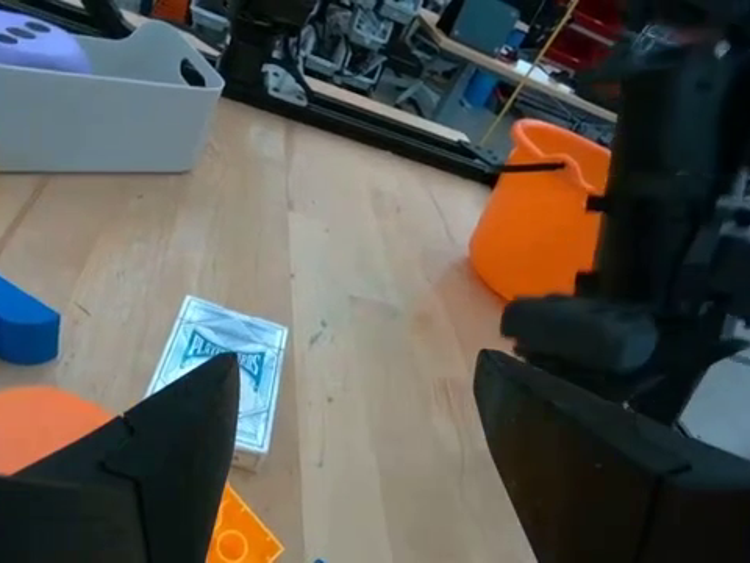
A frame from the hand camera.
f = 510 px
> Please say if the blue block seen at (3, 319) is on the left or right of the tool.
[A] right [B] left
[B] left
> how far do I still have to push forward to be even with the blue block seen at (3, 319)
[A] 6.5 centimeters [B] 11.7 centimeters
[B] 11.7 centimeters
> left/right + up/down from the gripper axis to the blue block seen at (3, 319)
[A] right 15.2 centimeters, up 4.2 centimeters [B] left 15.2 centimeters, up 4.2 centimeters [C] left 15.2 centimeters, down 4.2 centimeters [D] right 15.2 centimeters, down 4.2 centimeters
[C] left 15.2 centimeters, down 4.2 centimeters
